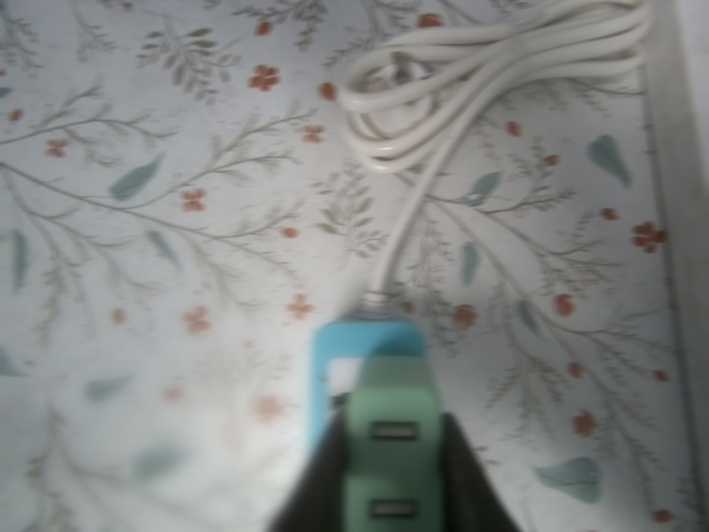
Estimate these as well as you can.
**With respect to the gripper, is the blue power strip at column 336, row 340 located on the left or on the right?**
left

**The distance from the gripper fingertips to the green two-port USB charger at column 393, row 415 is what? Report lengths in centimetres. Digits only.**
2

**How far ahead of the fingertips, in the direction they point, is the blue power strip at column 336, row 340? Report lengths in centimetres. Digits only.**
4

